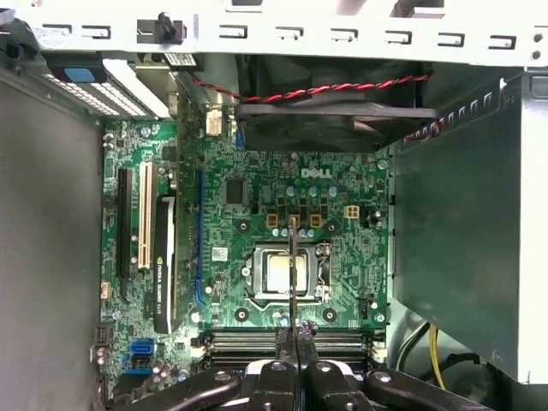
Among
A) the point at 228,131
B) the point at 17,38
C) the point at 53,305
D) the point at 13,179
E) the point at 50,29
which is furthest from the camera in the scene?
the point at 228,131

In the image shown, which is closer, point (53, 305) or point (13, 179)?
point (13, 179)

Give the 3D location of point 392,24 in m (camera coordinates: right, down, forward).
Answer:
(0.048, -0.074, 0.135)

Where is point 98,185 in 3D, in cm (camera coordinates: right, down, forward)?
(-14.8, -2.1, 28.6)

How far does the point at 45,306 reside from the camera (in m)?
0.220

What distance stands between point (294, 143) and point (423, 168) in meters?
0.097

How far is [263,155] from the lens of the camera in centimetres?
29.2

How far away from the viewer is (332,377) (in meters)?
0.103

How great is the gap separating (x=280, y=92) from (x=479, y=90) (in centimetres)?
11.4

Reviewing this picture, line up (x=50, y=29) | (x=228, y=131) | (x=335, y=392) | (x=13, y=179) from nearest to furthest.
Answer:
(x=335, y=392)
(x=50, y=29)
(x=13, y=179)
(x=228, y=131)

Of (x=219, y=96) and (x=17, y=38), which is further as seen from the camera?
(x=219, y=96)

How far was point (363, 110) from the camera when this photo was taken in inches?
5.86

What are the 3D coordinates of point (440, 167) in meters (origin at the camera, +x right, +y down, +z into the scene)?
(0.111, -0.028, 0.224)

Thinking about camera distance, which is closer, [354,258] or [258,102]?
[258,102]

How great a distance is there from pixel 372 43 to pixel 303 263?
188mm

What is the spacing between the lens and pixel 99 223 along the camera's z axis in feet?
0.943

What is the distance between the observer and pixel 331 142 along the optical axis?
22.9cm

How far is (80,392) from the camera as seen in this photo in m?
0.260

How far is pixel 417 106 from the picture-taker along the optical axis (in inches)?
6.08

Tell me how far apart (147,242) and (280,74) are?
183 mm

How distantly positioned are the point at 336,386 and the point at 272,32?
127 mm

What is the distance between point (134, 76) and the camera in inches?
7.61

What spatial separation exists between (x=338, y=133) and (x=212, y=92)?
0.295ft
